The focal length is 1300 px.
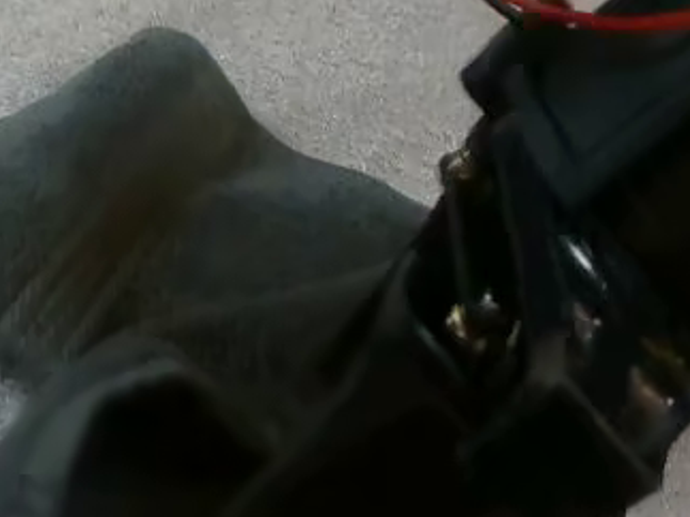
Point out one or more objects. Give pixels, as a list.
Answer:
- rumpled dark grey-green cloth towel (129,359)

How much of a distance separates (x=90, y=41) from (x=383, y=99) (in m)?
0.105

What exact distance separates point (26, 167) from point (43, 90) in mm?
44

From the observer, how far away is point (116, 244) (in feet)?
1.319

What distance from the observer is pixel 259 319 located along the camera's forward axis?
1.268 ft

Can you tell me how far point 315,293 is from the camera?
401mm

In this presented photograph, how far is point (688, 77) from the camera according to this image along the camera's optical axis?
19.0 cm

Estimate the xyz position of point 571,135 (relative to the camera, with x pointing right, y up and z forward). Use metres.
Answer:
(0.034, 0.018, 0.196)

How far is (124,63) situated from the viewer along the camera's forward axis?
428 millimetres

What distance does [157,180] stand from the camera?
417mm

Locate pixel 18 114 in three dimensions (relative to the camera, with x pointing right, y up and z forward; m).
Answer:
(-0.102, 0.045, 0.411)

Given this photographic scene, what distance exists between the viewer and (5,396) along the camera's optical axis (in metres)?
0.371

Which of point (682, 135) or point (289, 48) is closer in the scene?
point (682, 135)

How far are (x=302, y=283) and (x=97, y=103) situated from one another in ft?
0.282

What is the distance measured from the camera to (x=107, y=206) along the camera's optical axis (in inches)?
15.93

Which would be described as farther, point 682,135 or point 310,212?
point 310,212

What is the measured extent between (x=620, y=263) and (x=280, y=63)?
0.294 m
